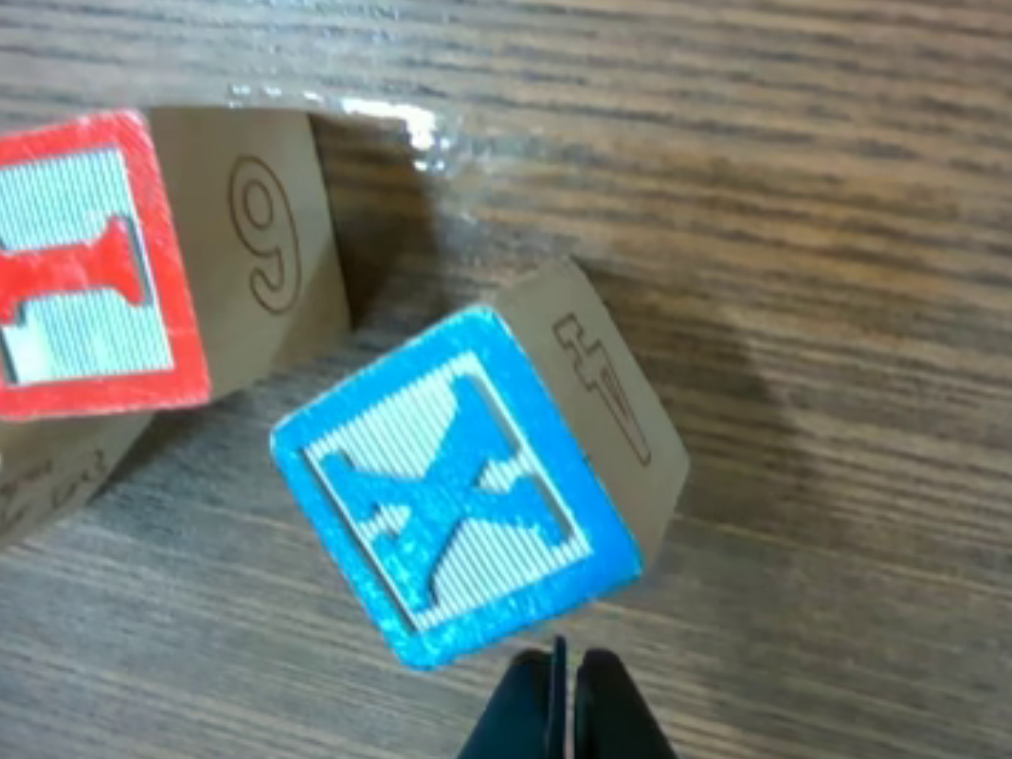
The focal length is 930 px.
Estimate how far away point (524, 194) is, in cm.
11.1
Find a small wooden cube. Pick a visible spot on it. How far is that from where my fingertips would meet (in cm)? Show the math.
Where the fingertips would meet: at (566, 694), depth ≈ 9.5 cm
Small wooden cube: at (132, 225), depth ≈ 9.1 cm
Forward = object depth - fingertip depth = 9.1 - 9.5 = -0.4 cm
Right of the fingertips ≈ -4.3 cm
Down from the fingertips ≈ -4.8 cm
Straight-line distance = √(forward² + right² + down²) = √((-0.4)² + (-4.3)² + (-4.8)²) = 6.5 cm
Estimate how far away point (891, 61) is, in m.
0.097
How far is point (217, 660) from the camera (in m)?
0.142
